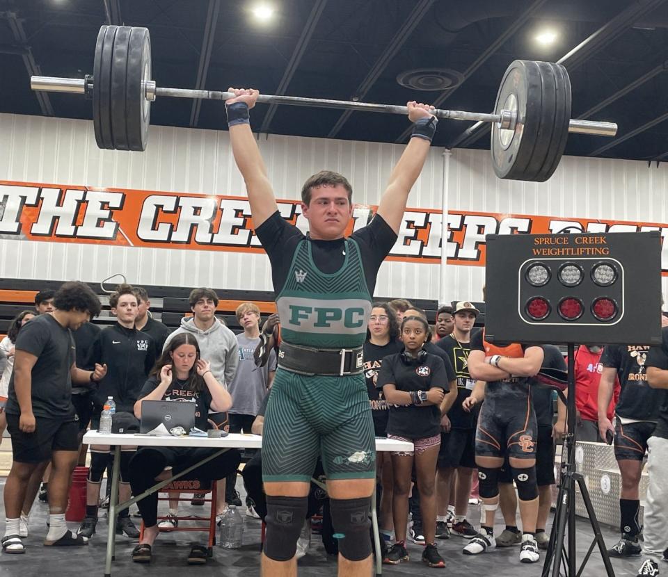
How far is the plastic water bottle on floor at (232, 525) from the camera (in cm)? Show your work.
Endpoints: (231, 505), (230, 549)
Actual size ~ 25.8 cm
Apparent size = sqrt((231 - 230)**2 + (549 - 505)**2) = 44 px
Focal length ~ 740 px
Distance = focal length * actual size / apparent size = 740 * 25.8 / 44 = 433.9 cm
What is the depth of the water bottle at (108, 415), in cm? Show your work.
Endpoints: (111, 396), (104, 433)
Actual size ~ 21.3 cm
Apparent size = sqrt((111 - 104)**2 + (433 - 396)**2) = 38 px
Distance = focal length * actual size / apparent size = 740 * 21.3 / 38 = 414.8 cm
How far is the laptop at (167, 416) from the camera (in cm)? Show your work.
Endpoints: (140, 417), (195, 419)
Actual size ~ 28.7 cm
Apparent size = sqrt((195 - 140)**2 + (419 - 417)**2) = 55 px
Distance = focal length * actual size / apparent size = 740 * 28.7 / 55 = 386.1 cm
